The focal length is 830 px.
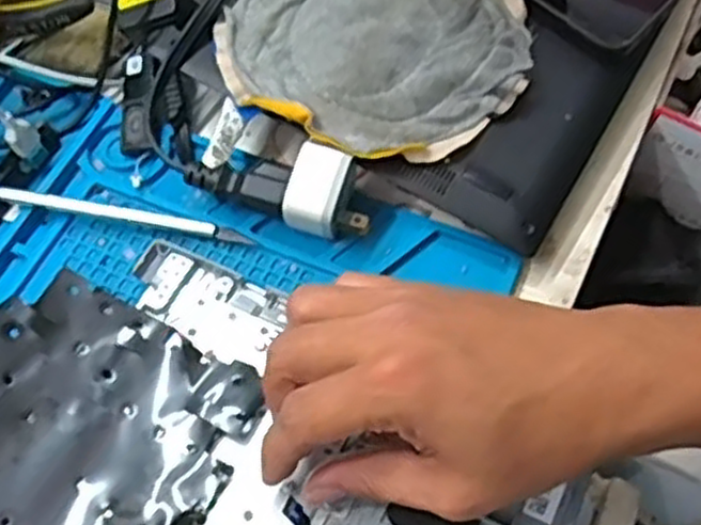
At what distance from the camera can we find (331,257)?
0.419 metres

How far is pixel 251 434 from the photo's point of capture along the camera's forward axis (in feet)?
1.237

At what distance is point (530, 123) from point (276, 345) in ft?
0.635

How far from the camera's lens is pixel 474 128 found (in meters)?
0.426

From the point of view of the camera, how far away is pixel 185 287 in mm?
409

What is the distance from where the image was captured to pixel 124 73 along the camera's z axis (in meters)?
0.468

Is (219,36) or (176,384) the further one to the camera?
(219,36)

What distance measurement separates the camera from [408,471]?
315 millimetres

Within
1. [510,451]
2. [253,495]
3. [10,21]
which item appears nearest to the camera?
[510,451]

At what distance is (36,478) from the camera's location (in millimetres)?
358

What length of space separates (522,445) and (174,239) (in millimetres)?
220

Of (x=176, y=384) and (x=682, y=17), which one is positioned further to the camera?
(x=682, y=17)

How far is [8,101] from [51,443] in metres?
0.215

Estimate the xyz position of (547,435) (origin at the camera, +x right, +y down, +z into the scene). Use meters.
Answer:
(0.069, 0.061, 0.286)

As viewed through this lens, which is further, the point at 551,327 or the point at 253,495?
the point at 253,495

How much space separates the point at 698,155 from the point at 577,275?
0.420 feet

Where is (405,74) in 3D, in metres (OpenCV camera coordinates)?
(0.028, -0.096, 0.426)

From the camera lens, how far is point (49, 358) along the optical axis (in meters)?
0.383

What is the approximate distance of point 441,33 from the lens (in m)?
0.436

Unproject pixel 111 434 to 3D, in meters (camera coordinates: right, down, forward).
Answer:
(-0.108, 0.078, 0.371)

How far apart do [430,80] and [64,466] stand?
255 mm

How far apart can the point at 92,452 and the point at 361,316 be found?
0.145 meters

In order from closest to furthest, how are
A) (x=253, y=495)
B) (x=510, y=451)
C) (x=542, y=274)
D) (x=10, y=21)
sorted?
(x=510, y=451) < (x=253, y=495) < (x=542, y=274) < (x=10, y=21)
